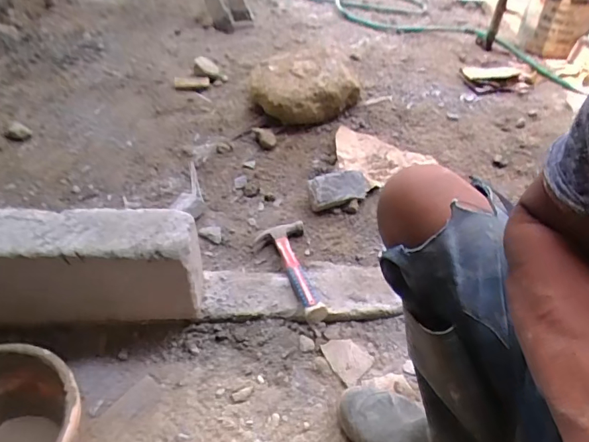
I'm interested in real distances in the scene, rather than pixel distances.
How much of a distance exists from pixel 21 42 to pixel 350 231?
144.5 centimetres

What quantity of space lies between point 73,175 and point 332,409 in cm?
89.3

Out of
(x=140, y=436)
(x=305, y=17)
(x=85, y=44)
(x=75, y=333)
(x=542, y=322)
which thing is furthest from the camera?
(x=305, y=17)

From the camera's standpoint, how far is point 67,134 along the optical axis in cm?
130.8

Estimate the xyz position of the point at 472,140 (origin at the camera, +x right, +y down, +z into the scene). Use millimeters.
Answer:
(531, -240, 1307)

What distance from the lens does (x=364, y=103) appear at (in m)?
1.386

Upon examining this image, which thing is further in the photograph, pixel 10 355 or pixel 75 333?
pixel 75 333

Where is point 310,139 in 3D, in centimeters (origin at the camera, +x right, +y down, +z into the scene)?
(4.7, -23.9, 129.3)

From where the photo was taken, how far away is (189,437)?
0.724 m

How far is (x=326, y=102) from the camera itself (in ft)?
4.260

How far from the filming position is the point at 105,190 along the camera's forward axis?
116.4 centimetres

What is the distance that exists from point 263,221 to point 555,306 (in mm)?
822

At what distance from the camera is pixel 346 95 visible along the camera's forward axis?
131.4 centimetres

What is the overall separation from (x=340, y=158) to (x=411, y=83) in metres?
0.556

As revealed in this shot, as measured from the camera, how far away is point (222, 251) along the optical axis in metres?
1.008

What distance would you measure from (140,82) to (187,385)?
3.628 ft

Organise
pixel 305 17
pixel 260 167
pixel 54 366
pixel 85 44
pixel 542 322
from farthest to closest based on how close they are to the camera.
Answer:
1. pixel 305 17
2. pixel 85 44
3. pixel 260 167
4. pixel 54 366
5. pixel 542 322

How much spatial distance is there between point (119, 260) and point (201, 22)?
1547 millimetres

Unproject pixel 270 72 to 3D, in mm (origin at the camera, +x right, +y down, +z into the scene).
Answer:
(-74, -461, 1379)

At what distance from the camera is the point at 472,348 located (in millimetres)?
495

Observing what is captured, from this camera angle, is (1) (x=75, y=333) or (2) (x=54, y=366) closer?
(2) (x=54, y=366)

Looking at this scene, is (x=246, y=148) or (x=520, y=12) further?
(x=520, y=12)

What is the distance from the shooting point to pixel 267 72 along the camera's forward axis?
1393 mm
